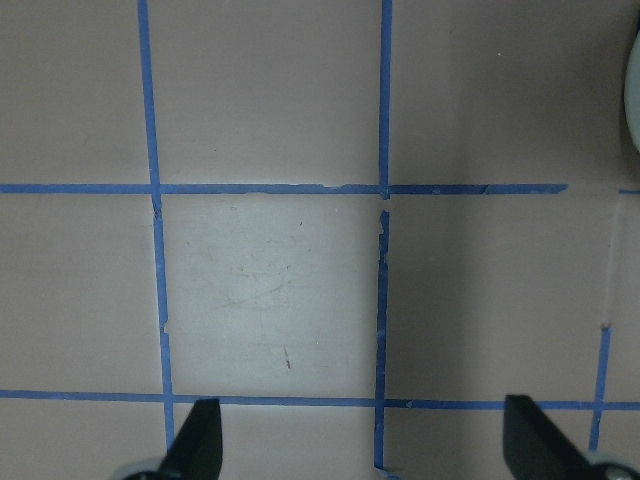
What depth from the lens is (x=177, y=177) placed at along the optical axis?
475 millimetres

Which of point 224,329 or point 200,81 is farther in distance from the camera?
point 224,329

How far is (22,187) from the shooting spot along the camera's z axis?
483 millimetres

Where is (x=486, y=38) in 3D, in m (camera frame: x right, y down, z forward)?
(0.154, -0.191, 0.440)

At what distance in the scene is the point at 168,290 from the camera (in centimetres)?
49.8

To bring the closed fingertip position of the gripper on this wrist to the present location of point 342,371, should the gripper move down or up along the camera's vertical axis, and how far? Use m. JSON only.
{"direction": "down", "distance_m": 0.087}

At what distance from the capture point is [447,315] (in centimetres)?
49.1

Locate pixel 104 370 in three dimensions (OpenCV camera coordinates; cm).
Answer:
(-24.7, 14.7, 51.8)

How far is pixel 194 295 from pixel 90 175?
0.16 m

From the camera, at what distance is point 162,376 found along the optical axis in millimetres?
517

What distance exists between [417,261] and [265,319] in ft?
0.57

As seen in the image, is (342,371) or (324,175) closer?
(324,175)

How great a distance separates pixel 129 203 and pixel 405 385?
35.4 cm

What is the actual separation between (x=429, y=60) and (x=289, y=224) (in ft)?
0.69

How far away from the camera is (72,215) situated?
0.49 m

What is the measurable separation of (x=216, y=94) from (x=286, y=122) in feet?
0.24

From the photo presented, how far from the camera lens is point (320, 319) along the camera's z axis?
497mm

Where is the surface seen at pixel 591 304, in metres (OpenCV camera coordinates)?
(0.280, 0.068, 0.484)

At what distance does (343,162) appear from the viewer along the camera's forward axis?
1.529ft

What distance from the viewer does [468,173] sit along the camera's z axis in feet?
1.52

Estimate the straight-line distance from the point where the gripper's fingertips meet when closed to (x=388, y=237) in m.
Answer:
0.33

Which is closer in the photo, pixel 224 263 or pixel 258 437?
pixel 224 263

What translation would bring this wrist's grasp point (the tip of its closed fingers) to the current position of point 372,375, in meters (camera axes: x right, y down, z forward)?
(0.041, 0.091, 0.346)

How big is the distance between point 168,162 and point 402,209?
0.24 meters

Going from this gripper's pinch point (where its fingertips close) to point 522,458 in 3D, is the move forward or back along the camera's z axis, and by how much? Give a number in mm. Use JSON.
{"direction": "back", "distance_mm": 29}
